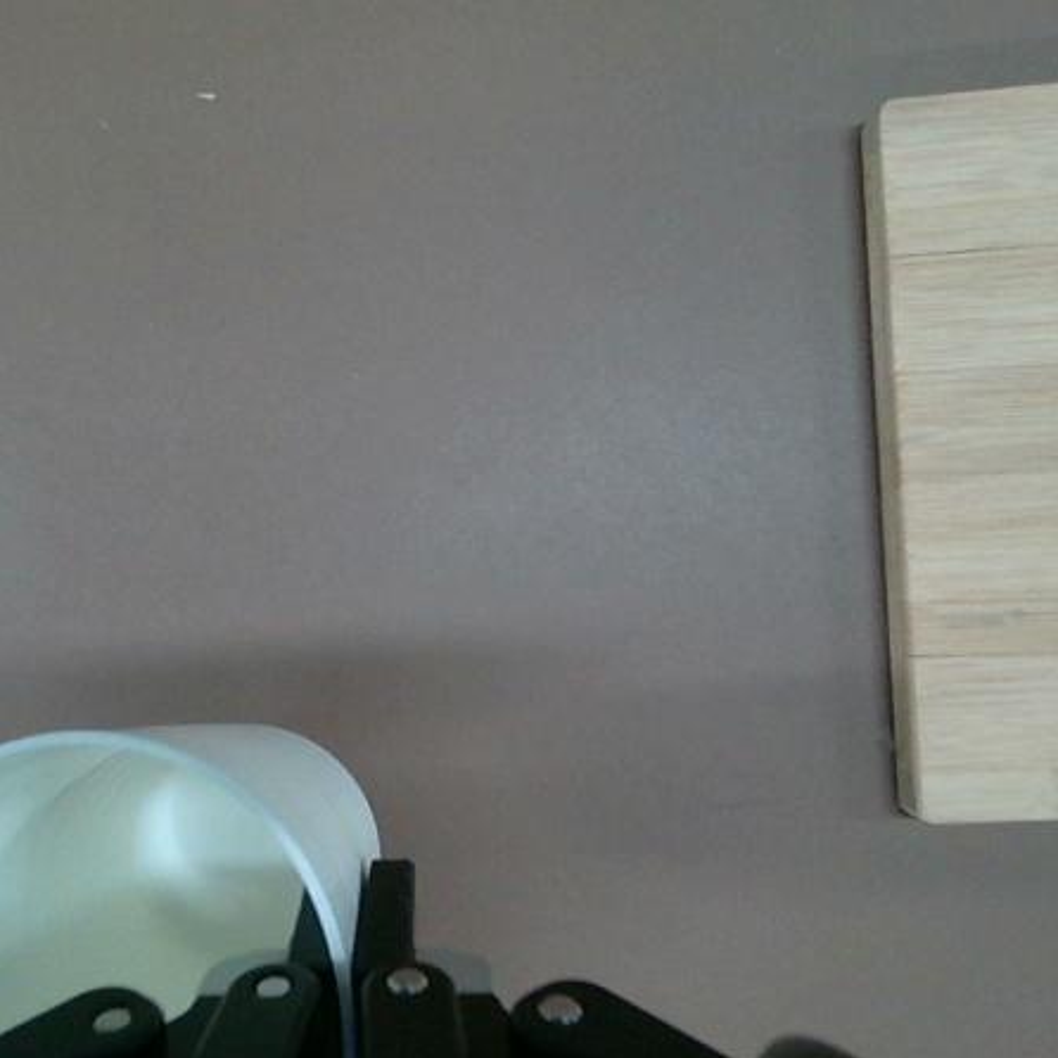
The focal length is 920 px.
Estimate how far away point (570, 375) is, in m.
0.321
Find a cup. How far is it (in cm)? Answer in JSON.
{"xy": [69, 864], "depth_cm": 18.3}
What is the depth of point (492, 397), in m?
0.323
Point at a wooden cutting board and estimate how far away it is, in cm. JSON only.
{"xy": [1009, 195], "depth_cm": 29.4}
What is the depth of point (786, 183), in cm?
31.5
